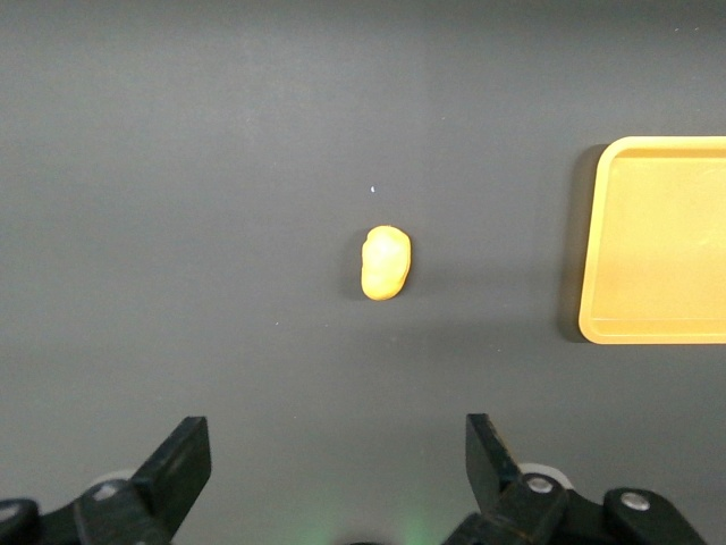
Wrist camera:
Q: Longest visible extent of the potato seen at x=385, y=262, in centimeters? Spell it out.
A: Nine centimetres.
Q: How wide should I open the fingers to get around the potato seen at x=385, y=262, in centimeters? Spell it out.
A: Six centimetres.
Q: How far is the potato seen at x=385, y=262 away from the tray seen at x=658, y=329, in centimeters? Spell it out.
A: Thirty-nine centimetres.
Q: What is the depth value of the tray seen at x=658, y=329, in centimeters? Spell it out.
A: Fifty-nine centimetres.
